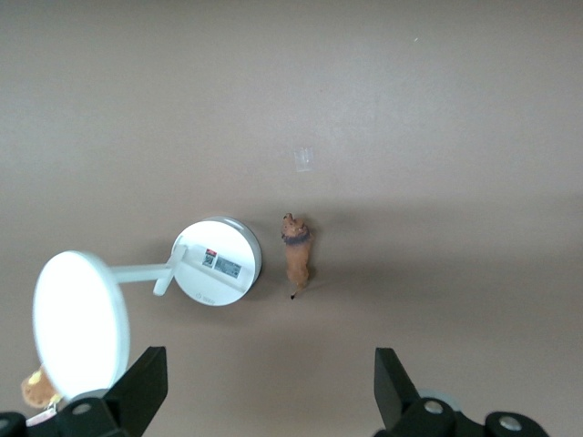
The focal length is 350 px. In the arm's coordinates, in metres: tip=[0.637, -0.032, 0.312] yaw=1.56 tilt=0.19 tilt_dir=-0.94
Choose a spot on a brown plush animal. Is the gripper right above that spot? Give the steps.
Brown plush animal: pixel (296, 236)
Going straight down, the gripper lands at: (322, 221)
Error right in the image ≈ -0.024 m
Error up in the image ≈ -0.002 m
Image right, in the arm's axes = (cos(yaw), sin(yaw)) = (cos(1.56), sin(1.56)) = (0.011, 1.000)
Image up, in the arm's axes = (-sin(yaw), cos(yaw)) = (-1.000, 0.011)
Move = error right × image right + error up × image up = -0.024 × (0.011, 1.000) + (-0.002) × (-1.000, 0.011) = (0.002, -0.024) m
Target = tip + move = (0.637, -0.032) + (0.002, -0.024) = (0.639, -0.056) m
Length of the move = √(0.002² + (-0.024)²) = 0.024 m
Lined up (within 0.02 m)? 0.024 ≥ 0.02, so no
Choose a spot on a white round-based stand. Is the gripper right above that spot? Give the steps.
White round-based stand: pixel (79, 314)
Going straight down, the gripper lands at: (322, 221)
Error right in the image ≈ -0.167 m
Error up in the image ≈ -0.025 m
Image right, in the arm's axes = (cos(yaw), sin(yaw)) = (cos(1.56), sin(1.56)) = (0.011, 1.000)
Image up, in the arm's axes = (-sin(yaw), cos(yaw)) = (-1.000, 0.011)
Move = error right × image right + error up × image up = -0.167 × (0.011, 1.000) + (-0.025) × (-1.000, 0.011) = (0.023, -0.167) m
Target = tip + move = (0.637, -0.032) + (0.023, -0.167) = (0.660, -0.199) m
Length of the move = √(0.023² + (-0.167)²) = 0.169 m
Lined up (within 0.02 m)? 0.169 ≥ 0.02, so no
